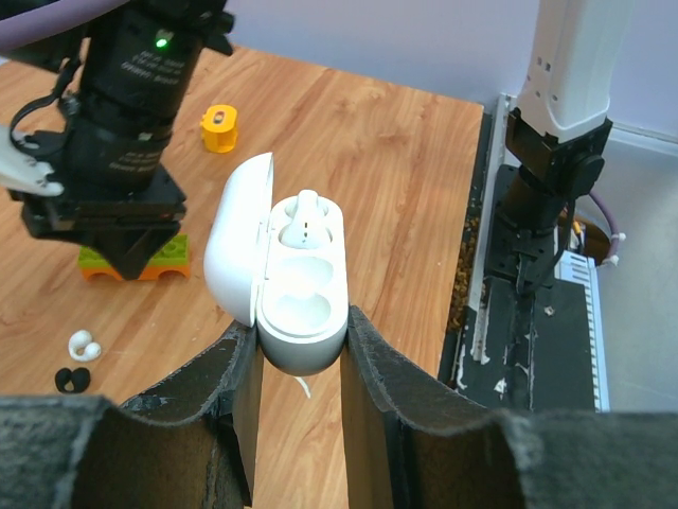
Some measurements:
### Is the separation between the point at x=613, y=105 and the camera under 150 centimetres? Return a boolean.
True

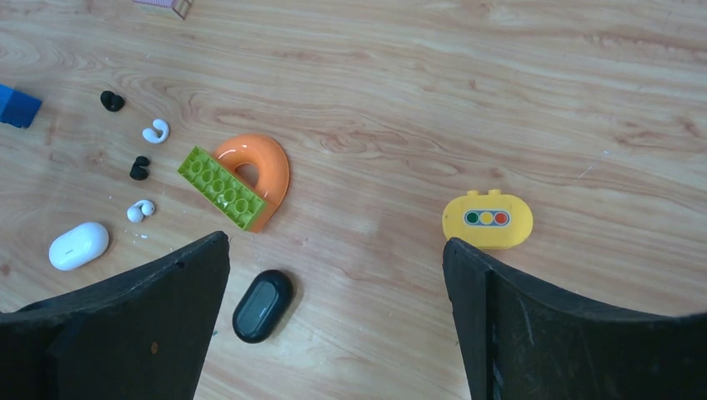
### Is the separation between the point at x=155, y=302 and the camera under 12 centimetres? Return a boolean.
True

